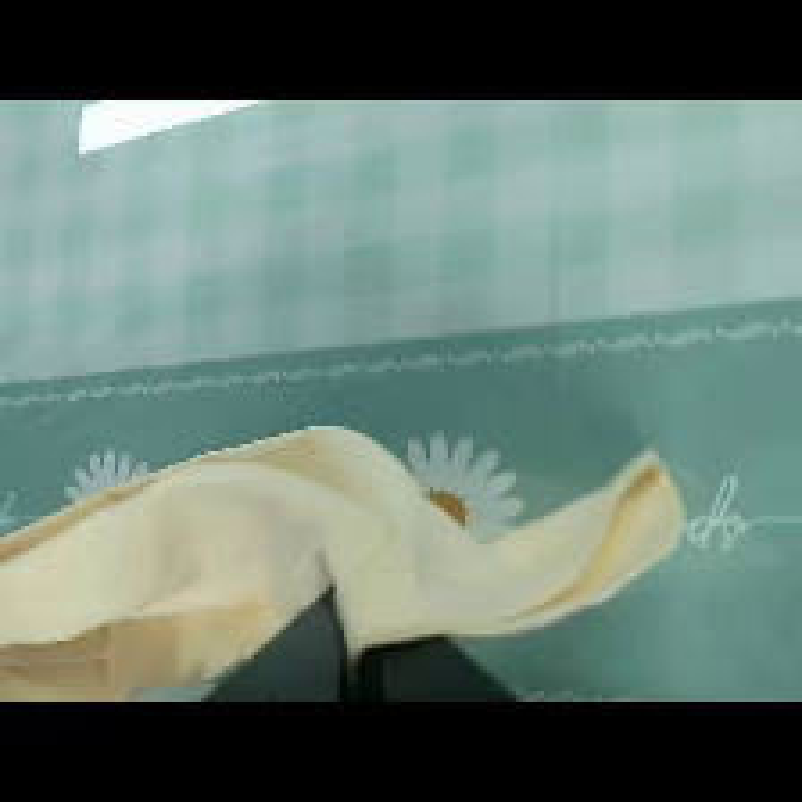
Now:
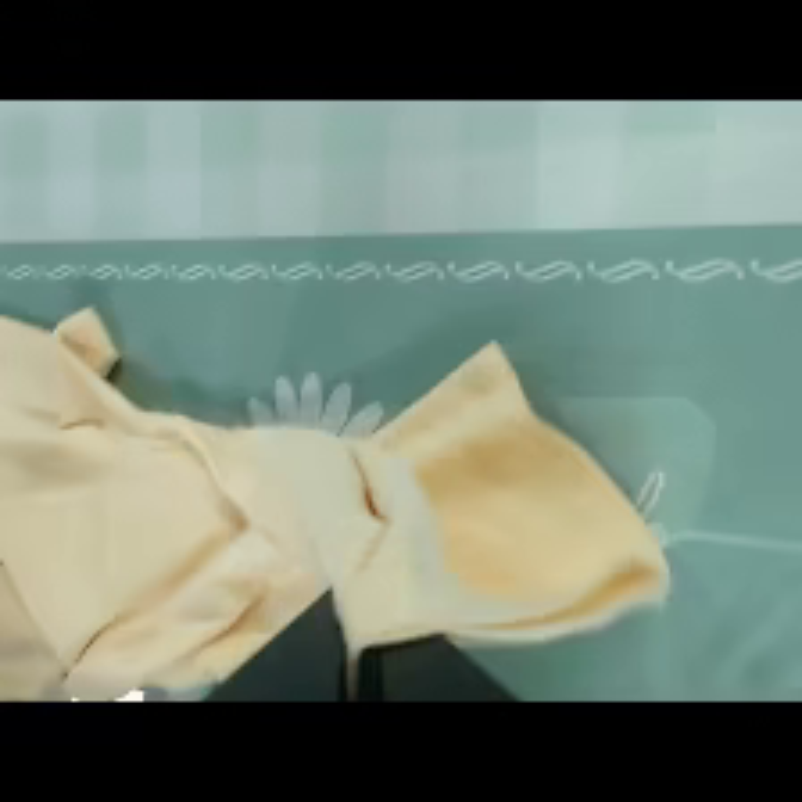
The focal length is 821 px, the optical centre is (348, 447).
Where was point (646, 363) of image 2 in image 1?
[706, 397]
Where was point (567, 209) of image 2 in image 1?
[633, 292]
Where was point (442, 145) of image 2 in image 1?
[533, 255]
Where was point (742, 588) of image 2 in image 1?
out of view
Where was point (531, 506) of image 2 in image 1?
[624, 511]
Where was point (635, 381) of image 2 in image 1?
[699, 411]
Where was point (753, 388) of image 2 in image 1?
[794, 408]
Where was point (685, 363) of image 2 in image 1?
[737, 394]
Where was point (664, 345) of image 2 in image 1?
[719, 383]
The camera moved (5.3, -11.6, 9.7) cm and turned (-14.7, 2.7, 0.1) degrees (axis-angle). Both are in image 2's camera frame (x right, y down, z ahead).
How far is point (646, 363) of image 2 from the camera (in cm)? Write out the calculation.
Match in image 1: (706, 397)
Lens distortion: small
Corrected for the turn = (706, 397) rotated by (14.7, -2.7, -0.1) degrees = (677, 180)
Disparity in y = 180 − 363 = -183 px
Pixels from centre = 180 − 447 = -267 px
Depth = (focal length × move down − pixels from centre × move ahead) / disparity = (821 × (-11.6) − (-267) × 9.7) / (-183) = (-9523.6 − (-2589.9)) / (-183) = -6933.7 / (-183) = 37.9 cm
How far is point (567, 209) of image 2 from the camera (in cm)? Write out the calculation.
Match in image 1: (633, 292)
Lens distortion: small
Corrected for the turn = (633, 292) rotated by (14.7, -2.7, -0.1) degrees = (612, 61)
Disparity in y = 61 − 209 = -148 px
Pixels from centre = 61 − 447 = -386 px
Depth = (focal length × move down − pixels from centre × move ahead) / disparity = (821 × (-11.6) − (-386) × 9.7) / (-148) = (-9523.6 − (-3744.2)) / (-148) = -5779.4 / (-148) = 39.0 cm
